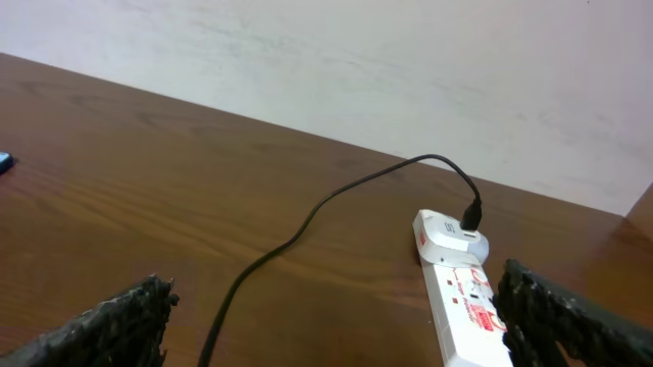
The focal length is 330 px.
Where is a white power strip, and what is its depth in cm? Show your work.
Location: (464, 307)
Endpoints: (427, 296), (488, 283)
Span in the image = sqrt((488 - 427)^2 + (296 - 283)^2) = 62 px
Actual span: about 5.9 cm
Distance = focal length * actual span / span in the image = 330 * 5.9 / 62 = 31.4 cm
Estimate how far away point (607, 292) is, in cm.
41.4
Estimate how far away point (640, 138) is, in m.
0.556
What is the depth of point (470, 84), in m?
0.547
